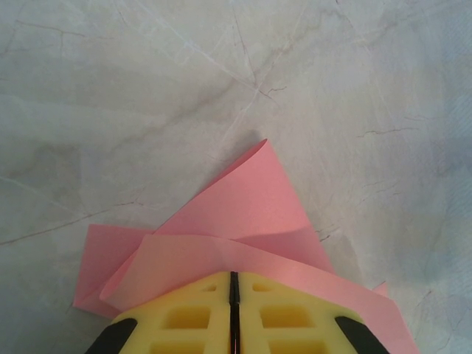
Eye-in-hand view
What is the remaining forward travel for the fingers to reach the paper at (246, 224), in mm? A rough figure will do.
14 mm

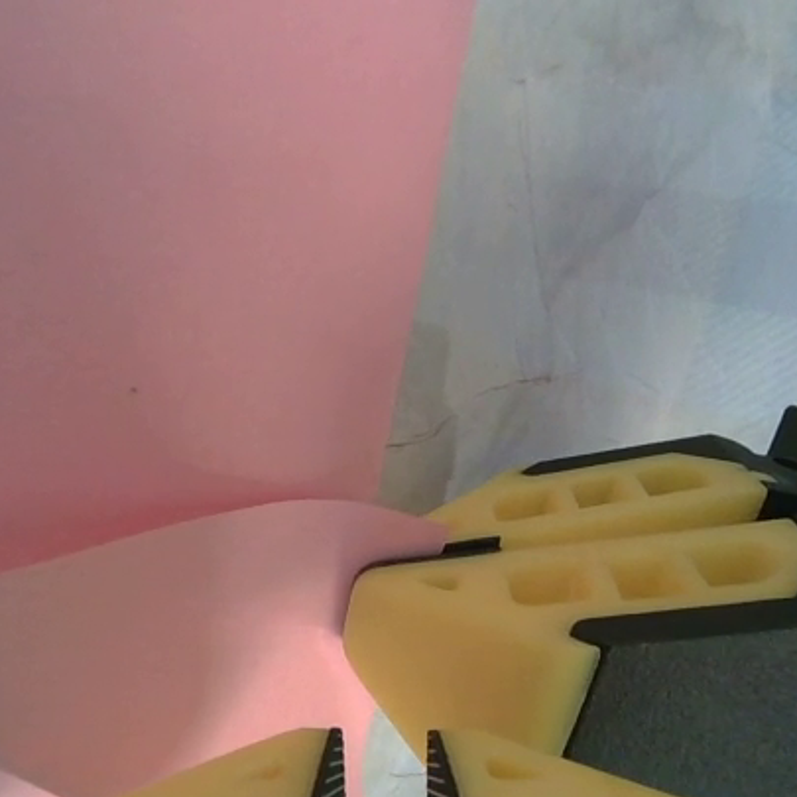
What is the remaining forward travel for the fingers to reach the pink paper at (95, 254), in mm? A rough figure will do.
15 mm

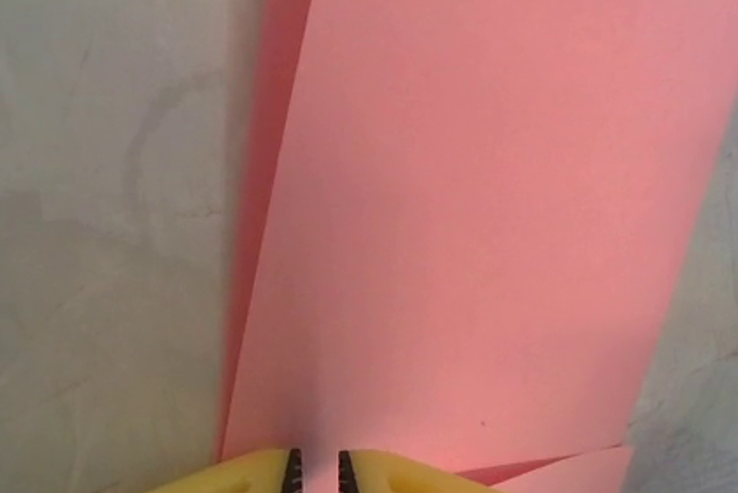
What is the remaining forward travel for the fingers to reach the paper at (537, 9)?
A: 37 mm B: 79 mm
A

